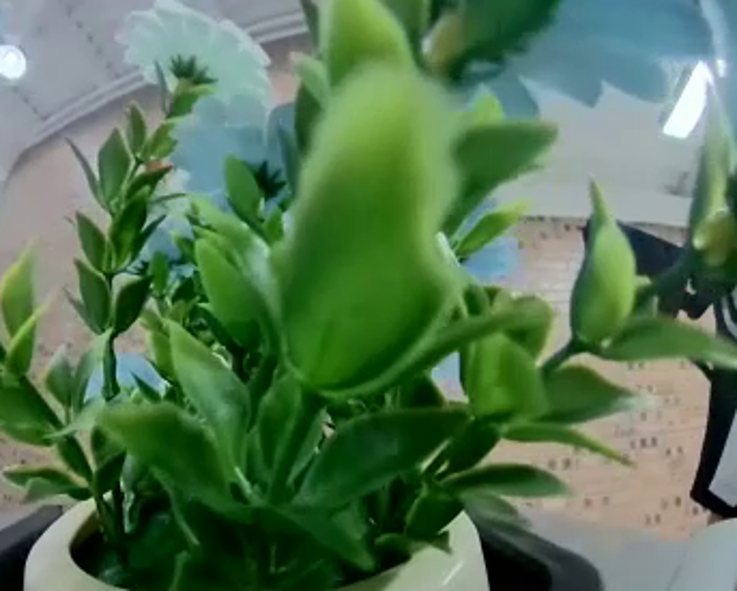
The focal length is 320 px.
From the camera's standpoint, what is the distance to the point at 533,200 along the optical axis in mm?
2001

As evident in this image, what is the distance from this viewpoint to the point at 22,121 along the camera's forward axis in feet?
10.231

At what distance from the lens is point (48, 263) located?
6.503ft

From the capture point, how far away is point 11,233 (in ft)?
7.450

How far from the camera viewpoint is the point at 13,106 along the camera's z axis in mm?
2906

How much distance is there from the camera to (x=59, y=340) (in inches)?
63.77

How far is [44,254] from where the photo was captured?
2040mm

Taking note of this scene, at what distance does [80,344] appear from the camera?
5.264 feet

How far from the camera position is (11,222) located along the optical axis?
2.362 m
